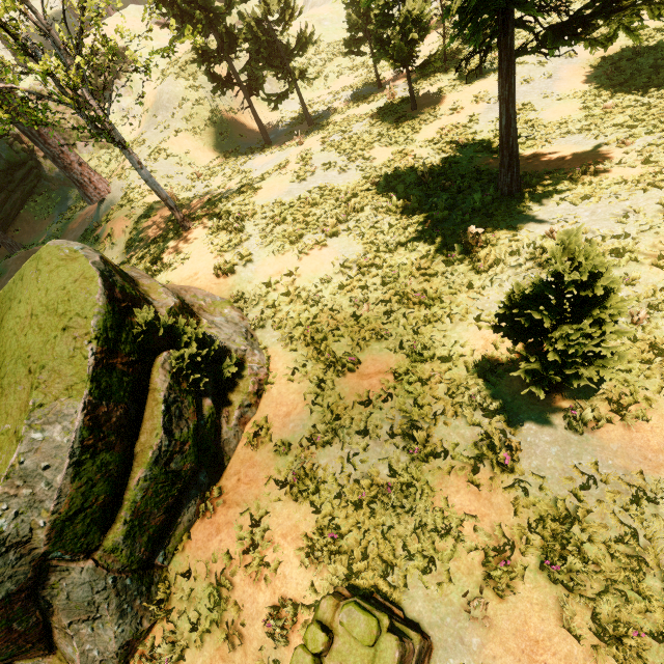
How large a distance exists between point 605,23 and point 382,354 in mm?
9511

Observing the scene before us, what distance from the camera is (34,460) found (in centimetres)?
501

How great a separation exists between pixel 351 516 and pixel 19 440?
18.6 ft

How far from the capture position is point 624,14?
7.73m

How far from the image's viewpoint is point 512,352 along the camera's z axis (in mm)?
7492

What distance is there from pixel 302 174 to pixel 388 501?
537 inches

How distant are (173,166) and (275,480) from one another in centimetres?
2381

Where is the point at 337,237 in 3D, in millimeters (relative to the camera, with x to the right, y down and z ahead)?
(205, -3407, 11914)

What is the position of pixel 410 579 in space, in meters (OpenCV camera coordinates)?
(1.31, 4.13, 5.54)

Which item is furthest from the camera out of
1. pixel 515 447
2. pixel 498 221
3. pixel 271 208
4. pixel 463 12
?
pixel 271 208

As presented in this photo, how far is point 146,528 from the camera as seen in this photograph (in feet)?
21.1

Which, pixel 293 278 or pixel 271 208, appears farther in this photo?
pixel 271 208

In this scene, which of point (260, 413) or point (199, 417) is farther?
point (260, 413)

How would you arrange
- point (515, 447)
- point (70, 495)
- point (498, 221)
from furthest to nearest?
point (498, 221), point (515, 447), point (70, 495)

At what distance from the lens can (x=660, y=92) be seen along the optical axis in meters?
12.7

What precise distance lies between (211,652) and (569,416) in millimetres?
8079

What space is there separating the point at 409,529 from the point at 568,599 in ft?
7.79

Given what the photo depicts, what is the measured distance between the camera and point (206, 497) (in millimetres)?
7590

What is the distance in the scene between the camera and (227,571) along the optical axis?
6609 mm

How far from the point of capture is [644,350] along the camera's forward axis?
6445 millimetres

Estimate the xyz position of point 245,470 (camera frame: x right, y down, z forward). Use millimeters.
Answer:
(-2074, 3316, 7949)

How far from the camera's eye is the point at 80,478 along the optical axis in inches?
209

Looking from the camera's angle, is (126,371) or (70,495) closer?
(70,495)
